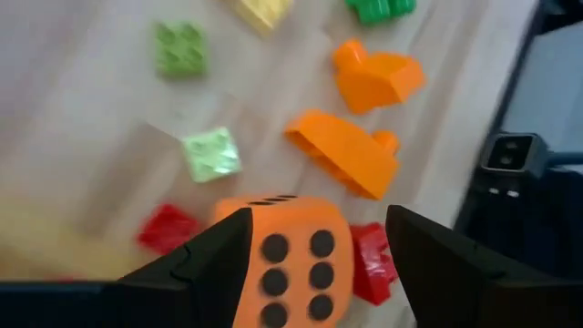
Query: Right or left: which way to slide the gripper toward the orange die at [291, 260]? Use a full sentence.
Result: To reach the orange die at [291, 260], the hand has to go left.
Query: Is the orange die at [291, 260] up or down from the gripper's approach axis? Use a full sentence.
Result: To aim directly at the orange die at [291, 260], the end effector must shift, in its own frame, down.
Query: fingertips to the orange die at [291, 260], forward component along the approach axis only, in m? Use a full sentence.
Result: Along the tool axis, the orange die at [291, 260] sits beyond the tool tip by 0.041 meters.
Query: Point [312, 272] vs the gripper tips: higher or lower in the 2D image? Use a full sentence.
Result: In the 2D image, point [312, 272] appears lower than the gripper tips.
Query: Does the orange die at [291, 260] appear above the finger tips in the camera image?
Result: No.
